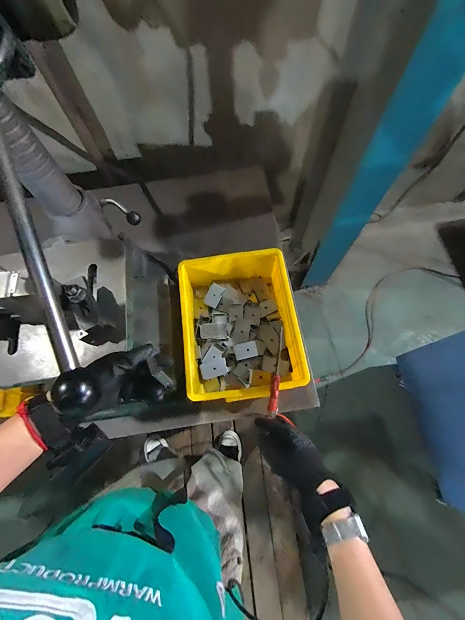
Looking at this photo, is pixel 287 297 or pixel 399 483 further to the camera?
pixel 399 483

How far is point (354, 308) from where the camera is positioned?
1.428 meters

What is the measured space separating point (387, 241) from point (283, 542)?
5.237ft

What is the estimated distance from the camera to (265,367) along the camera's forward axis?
66.8 centimetres

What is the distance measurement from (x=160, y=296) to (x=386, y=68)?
804mm

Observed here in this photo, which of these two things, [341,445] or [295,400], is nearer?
[295,400]

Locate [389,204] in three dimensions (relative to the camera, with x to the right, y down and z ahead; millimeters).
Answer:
(944, -639, 1648)

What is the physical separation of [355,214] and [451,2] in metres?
0.565

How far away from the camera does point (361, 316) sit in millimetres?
1400

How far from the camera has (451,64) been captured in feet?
1.854

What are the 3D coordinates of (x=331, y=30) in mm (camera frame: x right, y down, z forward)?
(305, -864, 846)

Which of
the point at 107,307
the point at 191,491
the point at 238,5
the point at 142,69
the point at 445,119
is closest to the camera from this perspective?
the point at 107,307

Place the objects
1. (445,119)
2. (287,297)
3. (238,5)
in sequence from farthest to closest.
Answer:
(445,119) > (238,5) > (287,297)

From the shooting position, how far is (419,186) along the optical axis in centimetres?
166.3

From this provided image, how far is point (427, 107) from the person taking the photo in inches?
25.22

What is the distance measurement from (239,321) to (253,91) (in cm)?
90.7

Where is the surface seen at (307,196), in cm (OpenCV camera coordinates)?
(36.7, -56.0, 134.7)

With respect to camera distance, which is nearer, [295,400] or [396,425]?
[295,400]

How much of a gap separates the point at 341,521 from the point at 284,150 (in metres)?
1.312

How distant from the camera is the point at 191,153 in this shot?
119.9 centimetres

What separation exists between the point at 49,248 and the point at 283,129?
104.4 cm

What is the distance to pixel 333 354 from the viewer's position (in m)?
1.418

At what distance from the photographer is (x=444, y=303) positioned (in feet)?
4.568
